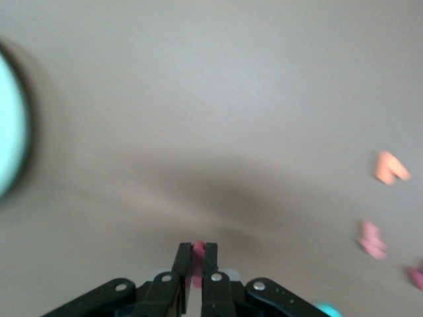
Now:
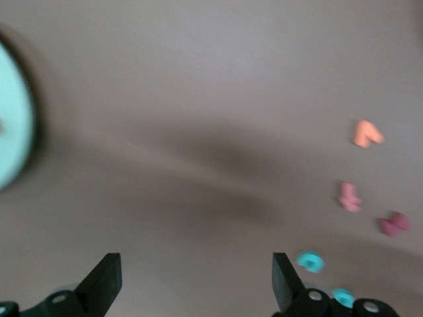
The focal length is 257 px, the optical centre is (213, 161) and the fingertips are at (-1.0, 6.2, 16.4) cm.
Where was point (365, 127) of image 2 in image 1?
[388, 160]
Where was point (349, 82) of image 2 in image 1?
[368, 110]
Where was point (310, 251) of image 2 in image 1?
[326, 302]
